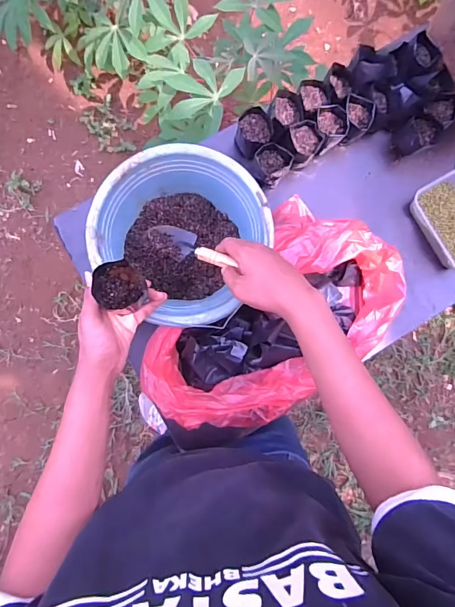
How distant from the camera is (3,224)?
136.8 cm

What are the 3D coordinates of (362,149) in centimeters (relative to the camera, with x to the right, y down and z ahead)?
(25.9, -29.8, 76.3)

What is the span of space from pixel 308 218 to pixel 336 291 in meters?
0.142

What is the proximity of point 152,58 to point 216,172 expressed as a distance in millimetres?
706

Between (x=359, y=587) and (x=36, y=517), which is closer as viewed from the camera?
(x=359, y=587)

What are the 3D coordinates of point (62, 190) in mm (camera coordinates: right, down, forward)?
(-566, -392, 1369)

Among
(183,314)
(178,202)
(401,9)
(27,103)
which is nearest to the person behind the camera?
(183,314)

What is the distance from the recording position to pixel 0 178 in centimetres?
137.9

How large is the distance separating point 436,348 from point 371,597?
4.670 ft

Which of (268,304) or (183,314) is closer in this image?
(268,304)

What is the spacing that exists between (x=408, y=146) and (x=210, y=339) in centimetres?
50.0

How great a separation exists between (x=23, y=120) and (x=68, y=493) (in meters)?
1.383

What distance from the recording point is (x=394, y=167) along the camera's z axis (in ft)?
2.522

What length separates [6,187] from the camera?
1356 millimetres

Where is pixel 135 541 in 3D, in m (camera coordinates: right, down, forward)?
(-0.079, 0.205, 0.361)

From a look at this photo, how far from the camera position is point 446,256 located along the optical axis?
0.729 m

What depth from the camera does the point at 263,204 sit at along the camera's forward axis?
569 mm

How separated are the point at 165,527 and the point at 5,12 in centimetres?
121.2

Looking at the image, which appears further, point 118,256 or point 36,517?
point 118,256

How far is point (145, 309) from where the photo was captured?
0.541 m

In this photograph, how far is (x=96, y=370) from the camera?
474 mm

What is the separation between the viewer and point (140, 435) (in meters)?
1.406

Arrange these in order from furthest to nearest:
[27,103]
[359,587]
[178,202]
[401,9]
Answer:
[401,9]
[27,103]
[178,202]
[359,587]
